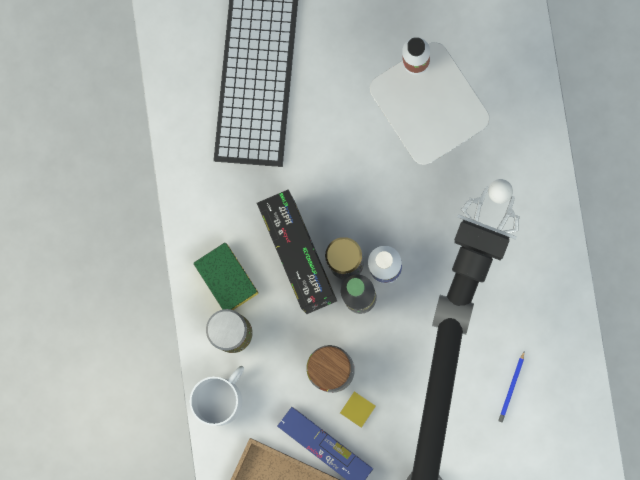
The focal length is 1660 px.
[request] Any idea how wide the sponge at x=225, y=277 is (centimeters)? Don't use digits.
[reply] Seven centimetres.
[request] What width must the gripper clear to close on the tile at x=357, y=409 (centimeters)? Don't use digits.
[reply] Five centimetres.
[request] Looking at the bottle at x=385, y=264, how wide is it (centimeters)? Don't use digits.
[reply] Six centimetres.
